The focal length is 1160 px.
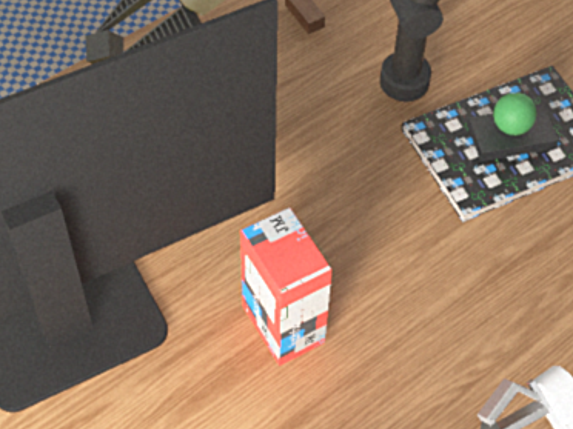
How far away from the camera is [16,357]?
139.6cm

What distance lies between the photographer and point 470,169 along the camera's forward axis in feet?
5.08

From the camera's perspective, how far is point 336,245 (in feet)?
4.92

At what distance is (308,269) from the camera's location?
1.27m

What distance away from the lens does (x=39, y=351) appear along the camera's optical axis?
1401mm

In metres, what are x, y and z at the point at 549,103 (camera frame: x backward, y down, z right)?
(-1.611, -0.156, 0.369)

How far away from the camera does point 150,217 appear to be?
1.33 metres

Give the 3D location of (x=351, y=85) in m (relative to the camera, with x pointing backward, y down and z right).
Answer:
(-1.643, -0.184, 0.093)

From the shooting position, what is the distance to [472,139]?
5.163 ft

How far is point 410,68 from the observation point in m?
1.58

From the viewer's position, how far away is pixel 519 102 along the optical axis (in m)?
1.51

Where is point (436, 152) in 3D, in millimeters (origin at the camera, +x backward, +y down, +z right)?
(-1562, -84, 204)
